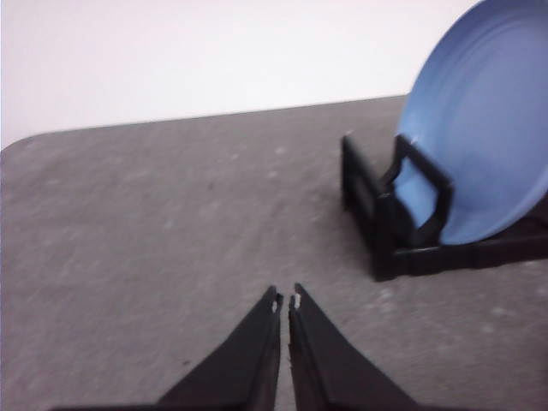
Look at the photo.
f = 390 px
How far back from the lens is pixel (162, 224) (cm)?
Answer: 40.4 centimeters
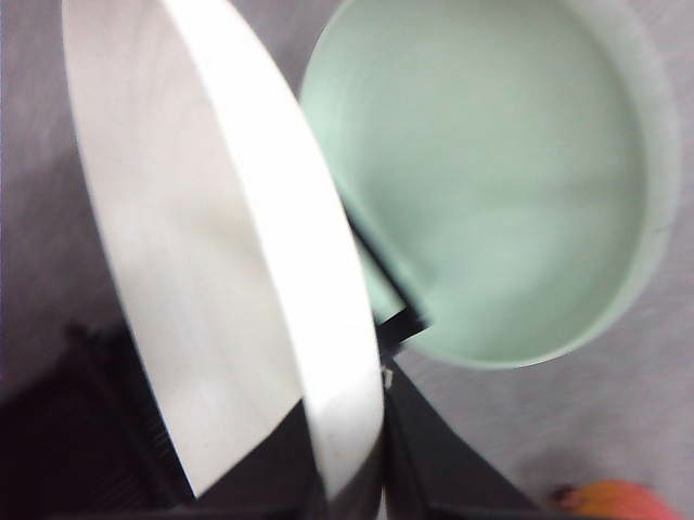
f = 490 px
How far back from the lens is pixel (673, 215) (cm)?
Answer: 38.1 centimeters
